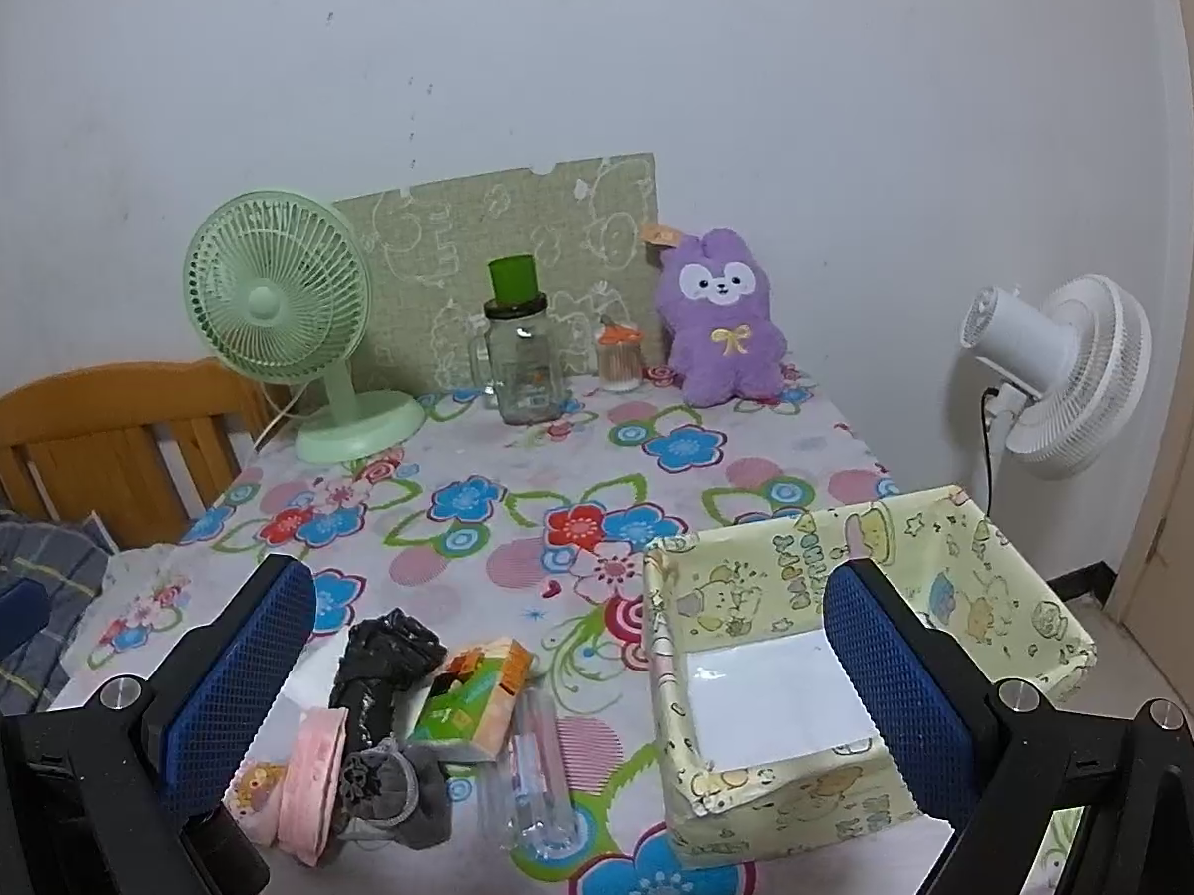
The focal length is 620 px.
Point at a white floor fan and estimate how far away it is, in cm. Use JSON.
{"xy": [1058, 370], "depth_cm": 60.9}
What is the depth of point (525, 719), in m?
0.304
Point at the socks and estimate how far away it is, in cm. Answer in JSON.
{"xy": [395, 791], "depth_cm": 23.7}
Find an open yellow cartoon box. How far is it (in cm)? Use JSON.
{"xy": [774, 799], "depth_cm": 18.0}
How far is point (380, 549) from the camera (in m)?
0.515
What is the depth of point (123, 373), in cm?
81.6
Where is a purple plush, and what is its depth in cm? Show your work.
Position in the image: (719, 323)
Opposite edges: (669, 333), (770, 308)
Span in pixels = sqrt((770 - 669)^2 + (333 - 308)^2) = 104 px
Actual span ≈ 12.5 cm
Distance = focal length * actual span / span in pixels = 620 * 12.5 / 104 = 74.5 cm
